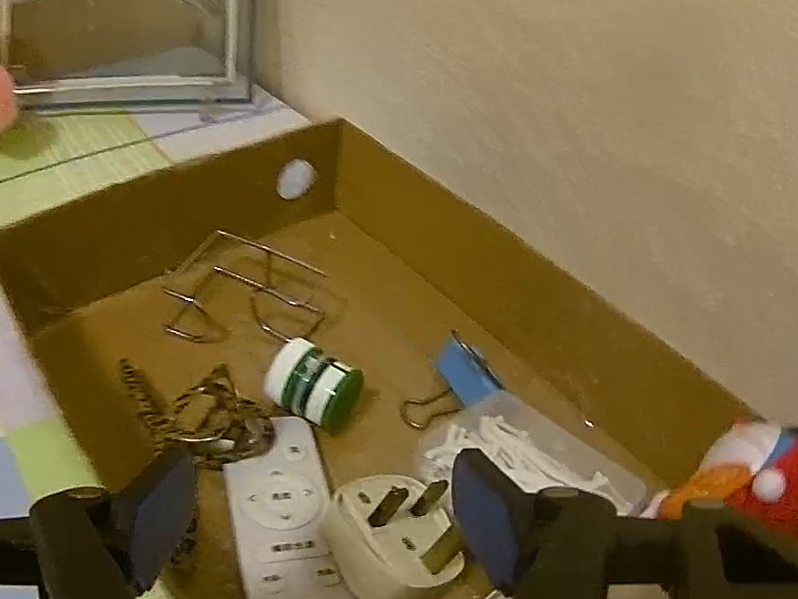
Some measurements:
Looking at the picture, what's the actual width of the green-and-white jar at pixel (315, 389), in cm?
My estimate is 4.0 centimetres.
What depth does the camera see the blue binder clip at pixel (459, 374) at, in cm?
That's 31.0 centimetres.
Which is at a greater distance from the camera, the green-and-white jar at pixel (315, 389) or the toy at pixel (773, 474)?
The green-and-white jar is further away.
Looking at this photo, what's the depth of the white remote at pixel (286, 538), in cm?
23.7 centimetres or so.
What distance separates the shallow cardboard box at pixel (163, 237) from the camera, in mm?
350 millimetres or so.
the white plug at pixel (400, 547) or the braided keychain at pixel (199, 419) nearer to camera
The white plug is closest.
